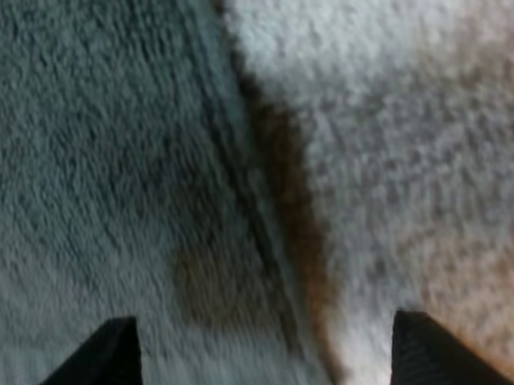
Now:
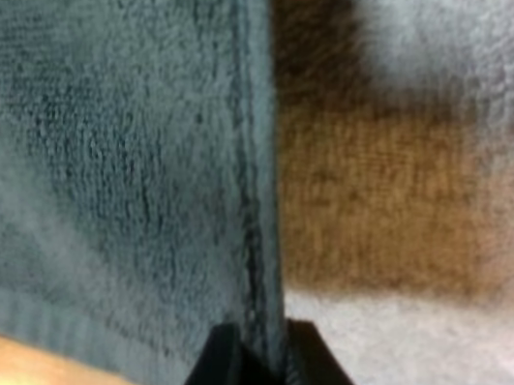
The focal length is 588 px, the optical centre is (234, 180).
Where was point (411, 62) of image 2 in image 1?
[325, 149]
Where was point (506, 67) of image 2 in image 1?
[421, 150]
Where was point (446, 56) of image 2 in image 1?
[359, 142]
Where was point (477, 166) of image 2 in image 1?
[410, 249]
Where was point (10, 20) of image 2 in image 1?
out of view
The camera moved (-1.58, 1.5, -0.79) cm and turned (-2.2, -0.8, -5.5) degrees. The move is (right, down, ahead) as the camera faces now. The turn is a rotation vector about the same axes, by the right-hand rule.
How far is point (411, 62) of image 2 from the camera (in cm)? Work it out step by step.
Match in image 1: (325, 149)
Lens distortion: small
Without the rotation = (325, 149) rotated by (2.2, 0.8, 5.5) degrees = (337, 136)
Disparity in x = 337 − 411 = -74 px
Pixels from centre = 337 − 234 = 103 px
Depth = (focal length × move right − pixels from centre × move ahead) / disparity = (588 × (-1.58) − 103 × (-0.79)) / (-74) = (-929.04 − (-81.37)) / (-74) = -847.67 / (-74) = 11.5 cm
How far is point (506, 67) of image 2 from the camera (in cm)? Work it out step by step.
Match in image 1: (421, 150)
Lens distortion: small
Without the rotation = (421, 150) rotated by (2.2, 0.8, 5.5) degrees = (434, 146)
Disparity in y = 146 − 67 = 79 px
Pixels from centre = 146 − 180 = -34 px
Depth = (focal length × move down − pixels from centre × move ahead) / disparity = (588 × 1.5 − (-34) × (-0.79)) / 79 = (882 − 26.86) / 79 = 855.14 / 79 = 10.8 cm
